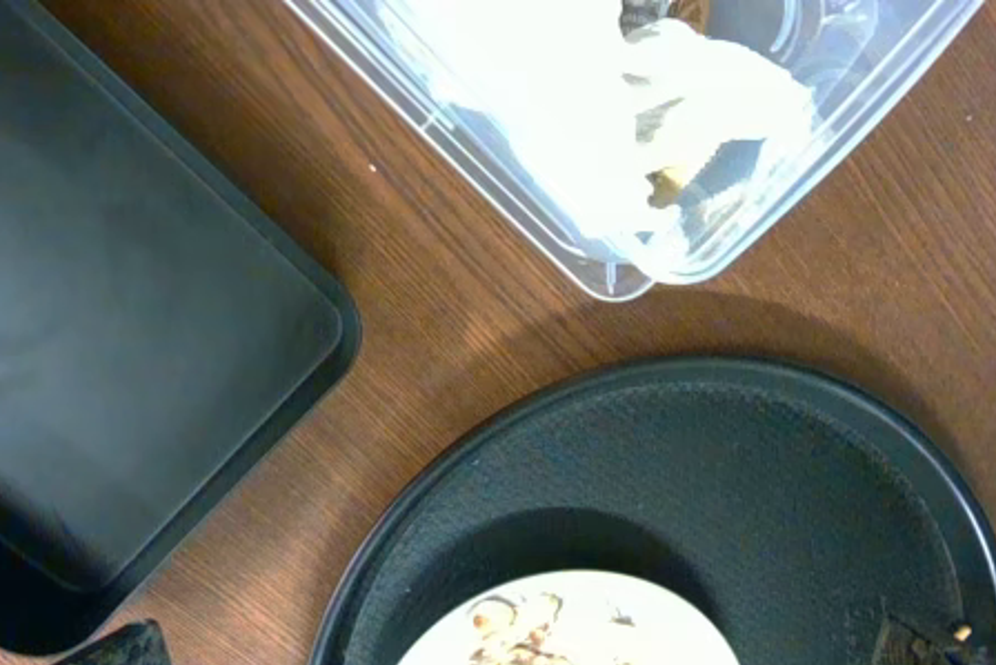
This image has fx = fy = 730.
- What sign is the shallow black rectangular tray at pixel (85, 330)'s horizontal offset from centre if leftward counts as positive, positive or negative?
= positive
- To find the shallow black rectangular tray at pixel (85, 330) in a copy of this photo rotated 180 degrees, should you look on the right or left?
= right
